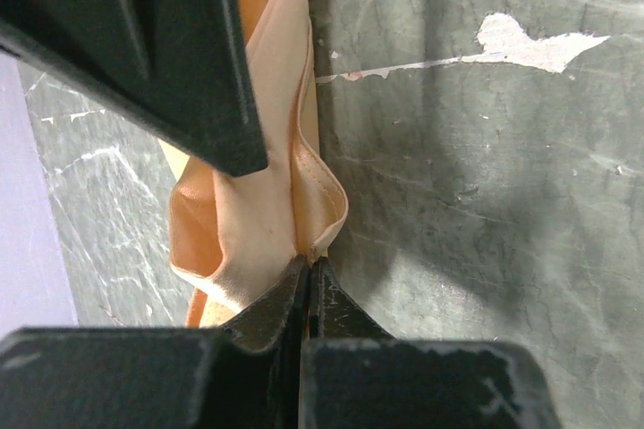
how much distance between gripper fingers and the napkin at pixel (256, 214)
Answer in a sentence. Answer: I estimate 2.9 cm.
